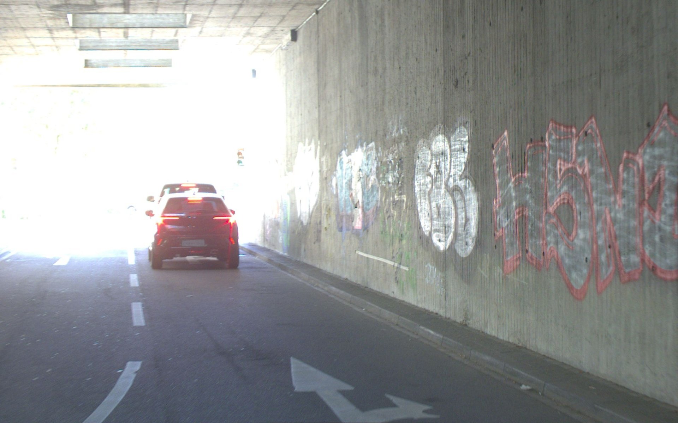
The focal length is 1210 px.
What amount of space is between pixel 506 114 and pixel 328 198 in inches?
437

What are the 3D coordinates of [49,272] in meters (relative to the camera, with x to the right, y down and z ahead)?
(-5.69, 1.29, 23.98)

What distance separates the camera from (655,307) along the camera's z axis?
8.52 m

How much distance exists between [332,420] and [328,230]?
14.4 m

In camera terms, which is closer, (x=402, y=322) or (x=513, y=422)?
(x=513, y=422)

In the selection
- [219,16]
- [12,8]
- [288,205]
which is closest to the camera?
[12,8]

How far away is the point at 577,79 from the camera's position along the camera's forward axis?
9901mm

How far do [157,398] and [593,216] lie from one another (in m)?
3.73

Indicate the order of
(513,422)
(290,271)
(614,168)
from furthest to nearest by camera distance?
(290,271), (614,168), (513,422)

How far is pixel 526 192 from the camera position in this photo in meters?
11.2

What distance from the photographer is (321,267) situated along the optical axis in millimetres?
23738

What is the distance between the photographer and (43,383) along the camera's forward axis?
1014 cm

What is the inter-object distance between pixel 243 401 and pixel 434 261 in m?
5.81

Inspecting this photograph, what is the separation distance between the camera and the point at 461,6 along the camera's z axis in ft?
44.2

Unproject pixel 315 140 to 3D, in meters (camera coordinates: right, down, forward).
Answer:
(-0.43, -1.35, 24.49)

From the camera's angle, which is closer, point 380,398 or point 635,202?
point 635,202

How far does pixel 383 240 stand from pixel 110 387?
27.0 feet

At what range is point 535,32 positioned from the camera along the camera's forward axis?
1099 cm

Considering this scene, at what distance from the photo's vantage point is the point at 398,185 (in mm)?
16843

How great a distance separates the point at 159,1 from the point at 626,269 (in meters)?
13.7

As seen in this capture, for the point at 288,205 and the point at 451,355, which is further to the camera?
the point at 288,205

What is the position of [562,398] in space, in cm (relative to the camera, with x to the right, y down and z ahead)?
(170, 144, 914)

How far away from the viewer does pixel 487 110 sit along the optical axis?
12462mm
